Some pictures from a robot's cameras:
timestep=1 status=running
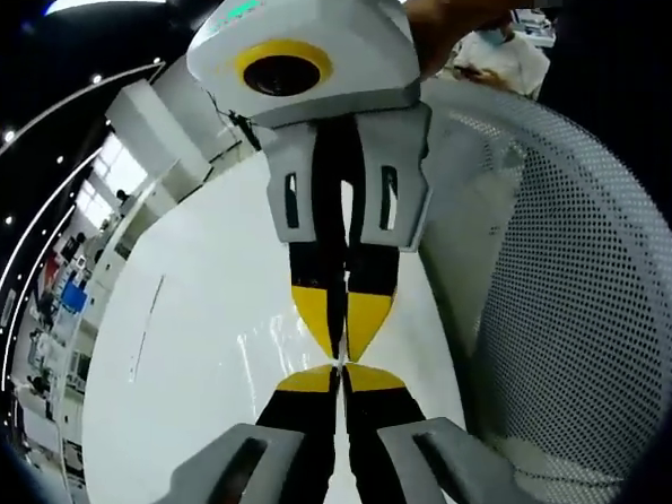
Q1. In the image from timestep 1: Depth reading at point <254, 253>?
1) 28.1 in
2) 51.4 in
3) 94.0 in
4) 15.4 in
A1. 4) 15.4 in

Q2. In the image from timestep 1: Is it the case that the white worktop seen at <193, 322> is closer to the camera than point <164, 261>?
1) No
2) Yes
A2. 2) Yes

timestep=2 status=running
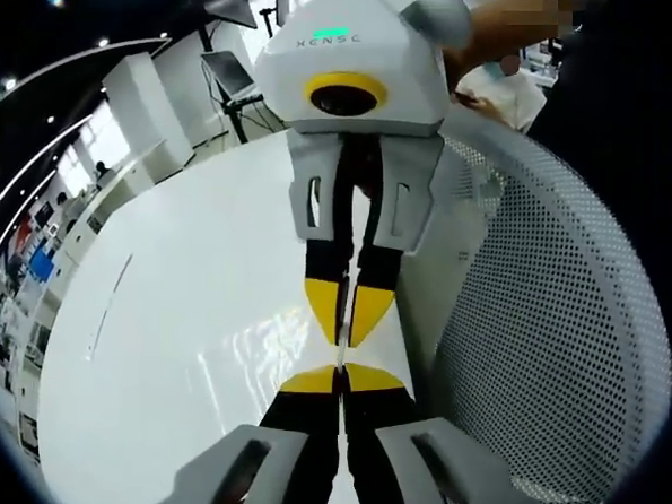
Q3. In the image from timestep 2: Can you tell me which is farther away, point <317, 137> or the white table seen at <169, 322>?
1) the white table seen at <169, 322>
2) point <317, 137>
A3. 1) the white table seen at <169, 322>

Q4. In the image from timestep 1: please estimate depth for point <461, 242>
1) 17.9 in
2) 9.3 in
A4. 2) 9.3 in

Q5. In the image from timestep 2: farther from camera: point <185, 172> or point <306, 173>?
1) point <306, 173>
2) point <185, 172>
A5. 2) point <185, 172>

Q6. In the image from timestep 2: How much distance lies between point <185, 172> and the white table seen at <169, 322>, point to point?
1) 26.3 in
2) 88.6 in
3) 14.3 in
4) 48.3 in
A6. 1) 26.3 in

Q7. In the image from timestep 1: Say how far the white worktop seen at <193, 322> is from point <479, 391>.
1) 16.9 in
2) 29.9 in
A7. 1) 16.9 in

